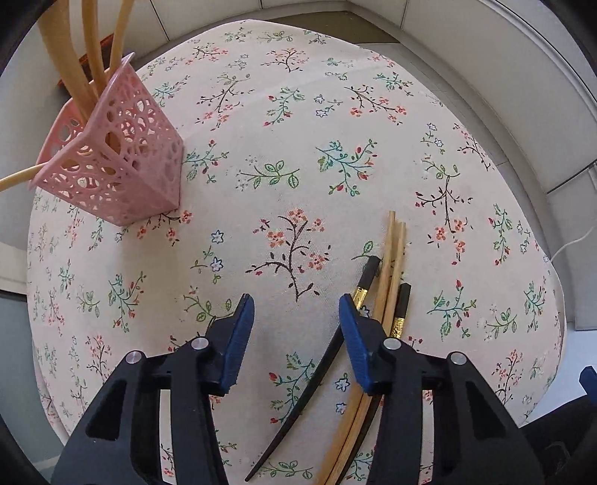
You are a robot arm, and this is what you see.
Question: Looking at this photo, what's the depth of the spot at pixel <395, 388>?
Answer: 5.6 centimeters

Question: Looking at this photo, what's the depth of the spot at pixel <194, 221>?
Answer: 15.2 centimeters

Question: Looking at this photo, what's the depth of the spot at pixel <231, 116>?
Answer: 17.3 centimeters

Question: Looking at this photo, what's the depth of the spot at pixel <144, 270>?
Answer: 14.5 centimeters

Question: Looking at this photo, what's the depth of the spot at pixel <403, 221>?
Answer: 14.4 centimeters

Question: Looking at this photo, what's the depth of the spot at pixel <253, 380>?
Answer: 12.5 centimeters

